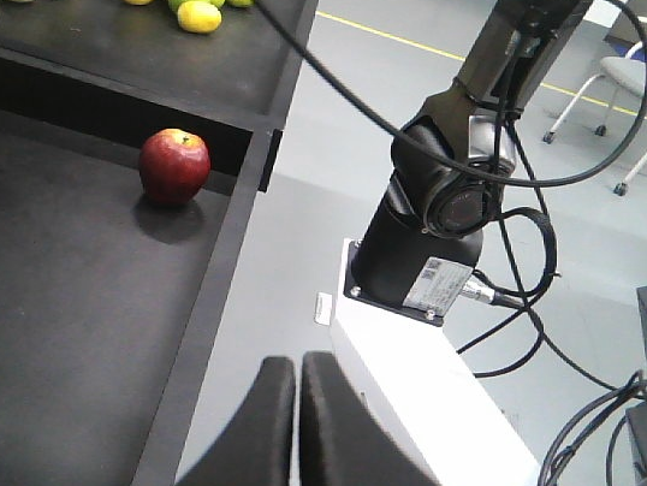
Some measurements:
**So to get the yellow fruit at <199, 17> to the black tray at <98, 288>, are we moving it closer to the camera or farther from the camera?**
closer

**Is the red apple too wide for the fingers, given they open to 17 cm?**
no

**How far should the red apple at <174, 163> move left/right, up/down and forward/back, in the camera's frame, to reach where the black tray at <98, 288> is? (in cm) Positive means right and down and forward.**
[-5.7, 12.9, -7.2]

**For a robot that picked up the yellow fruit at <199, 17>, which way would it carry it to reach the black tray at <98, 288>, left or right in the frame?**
left

